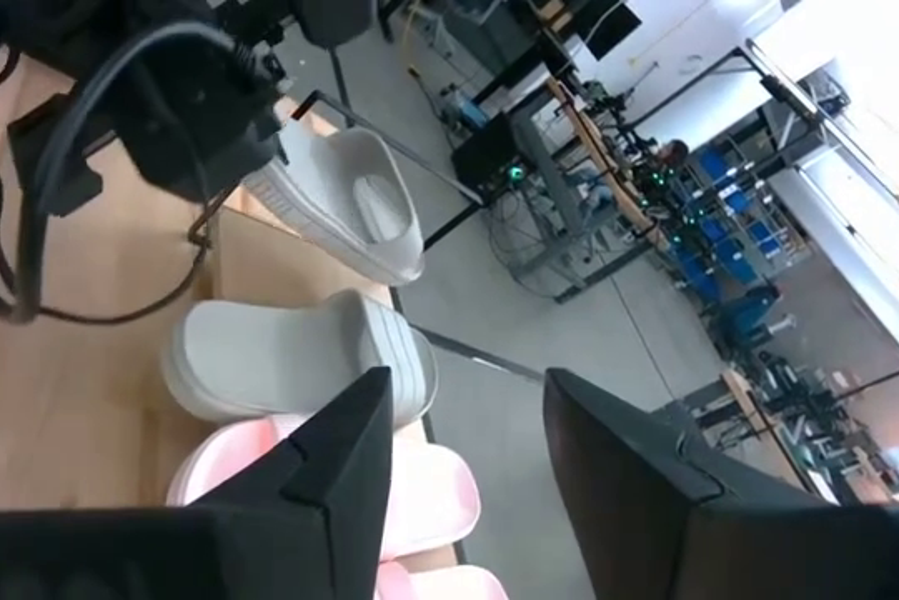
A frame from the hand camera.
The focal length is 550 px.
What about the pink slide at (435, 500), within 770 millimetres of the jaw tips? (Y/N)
Y
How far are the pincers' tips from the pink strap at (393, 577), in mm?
Distance from the fingertips to the pink strap at (393, 577): 239 millimetres.
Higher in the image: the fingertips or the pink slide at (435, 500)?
In the image, the fingertips appear higher than the pink slide at (435, 500).
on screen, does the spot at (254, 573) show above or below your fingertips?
In the photo, the spot at (254, 573) is below the fingertips.
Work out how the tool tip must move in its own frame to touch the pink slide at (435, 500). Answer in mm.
Go 7 millimetres left, 225 millimetres down and 224 millimetres forward.
